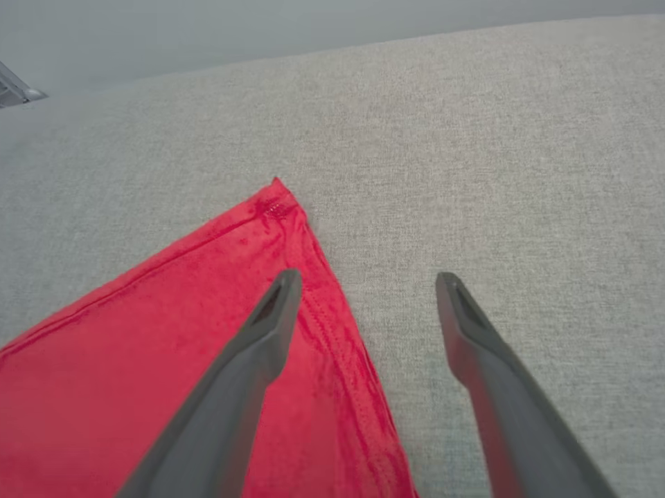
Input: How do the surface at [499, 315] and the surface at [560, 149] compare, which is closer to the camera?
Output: the surface at [499, 315]
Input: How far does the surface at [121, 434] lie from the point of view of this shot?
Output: approx. 6.7 in
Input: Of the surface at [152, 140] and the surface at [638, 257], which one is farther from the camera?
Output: the surface at [152, 140]
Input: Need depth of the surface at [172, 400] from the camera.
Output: approx. 6.7 in
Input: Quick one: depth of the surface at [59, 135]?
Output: approx. 12.8 in
